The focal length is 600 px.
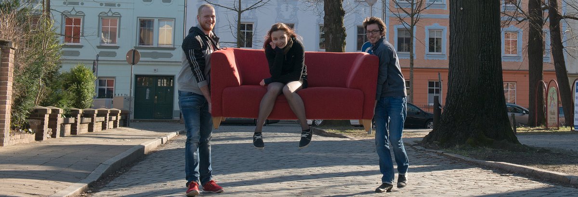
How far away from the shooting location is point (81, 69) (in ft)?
58.6

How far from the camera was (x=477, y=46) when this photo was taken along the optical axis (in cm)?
1126

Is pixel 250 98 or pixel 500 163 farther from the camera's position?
pixel 500 163

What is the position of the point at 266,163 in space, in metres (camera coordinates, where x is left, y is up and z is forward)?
(0.34, -1.00, 9.11)

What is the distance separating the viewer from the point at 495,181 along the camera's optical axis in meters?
7.33

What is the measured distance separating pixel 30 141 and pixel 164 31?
24218mm

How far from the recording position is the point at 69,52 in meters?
34.9

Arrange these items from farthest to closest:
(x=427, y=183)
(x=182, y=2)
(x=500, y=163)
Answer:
(x=182, y=2) → (x=500, y=163) → (x=427, y=183)

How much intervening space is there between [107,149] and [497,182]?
6.98 m

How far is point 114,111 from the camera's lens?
20141 millimetres

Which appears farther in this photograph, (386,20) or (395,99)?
(386,20)

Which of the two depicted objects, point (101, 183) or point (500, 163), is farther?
point (500, 163)

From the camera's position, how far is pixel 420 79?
3659 cm

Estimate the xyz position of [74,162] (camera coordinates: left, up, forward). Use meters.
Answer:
(3.08, -0.92, 8.58)

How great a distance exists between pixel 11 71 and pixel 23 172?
395 centimetres

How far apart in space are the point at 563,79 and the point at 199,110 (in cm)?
2117

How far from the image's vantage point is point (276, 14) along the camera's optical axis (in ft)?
120

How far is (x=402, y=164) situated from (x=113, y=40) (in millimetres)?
31211

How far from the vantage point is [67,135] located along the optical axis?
46.3ft

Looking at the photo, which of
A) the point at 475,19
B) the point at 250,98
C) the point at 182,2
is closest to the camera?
the point at 250,98

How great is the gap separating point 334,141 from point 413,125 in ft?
43.7

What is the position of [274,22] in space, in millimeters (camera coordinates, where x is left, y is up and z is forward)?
(898, 4636, 36500)

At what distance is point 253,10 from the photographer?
3609 cm
